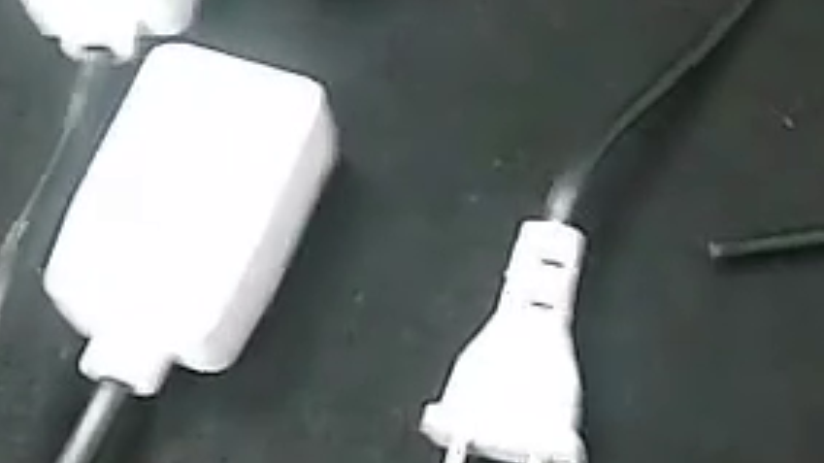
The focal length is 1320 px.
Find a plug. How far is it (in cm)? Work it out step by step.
Location: (208, 170)
Opposite edges: (107, 378), (263, 65)
Size in pixels = sqrt((263 - 107)**2 + (378 - 65)**2) = 350 px
Actual size ~ 5.9 cm
Distance from the camera = focal length * actual size / size in pixels = 1320 * 5.9 / 350 = 22.3 cm
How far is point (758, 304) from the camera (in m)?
0.233
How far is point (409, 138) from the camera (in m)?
0.245
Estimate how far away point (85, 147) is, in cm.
23.9
